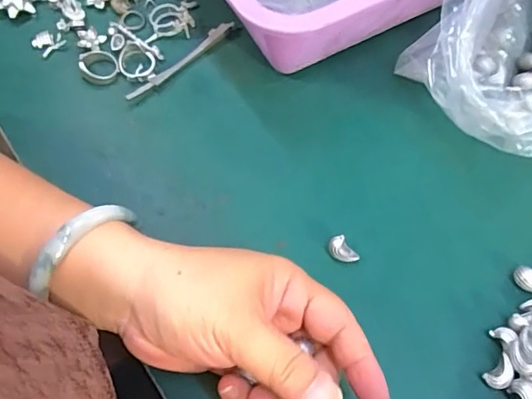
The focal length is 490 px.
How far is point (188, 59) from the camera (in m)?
0.361
